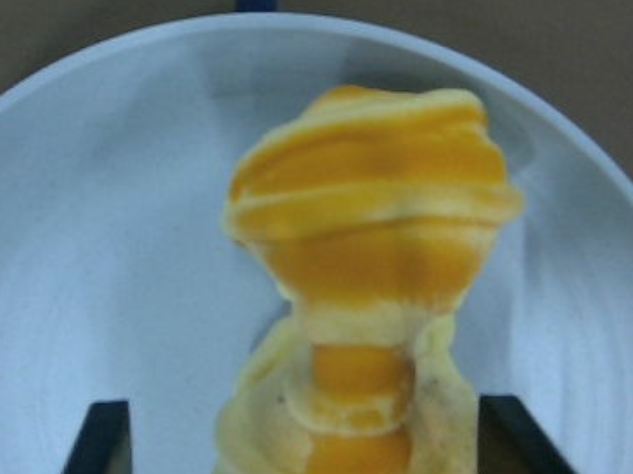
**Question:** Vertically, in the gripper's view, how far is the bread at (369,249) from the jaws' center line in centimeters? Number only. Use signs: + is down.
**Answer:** -3.9

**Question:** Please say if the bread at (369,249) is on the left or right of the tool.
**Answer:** right

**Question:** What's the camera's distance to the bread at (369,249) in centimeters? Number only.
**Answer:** 14.9

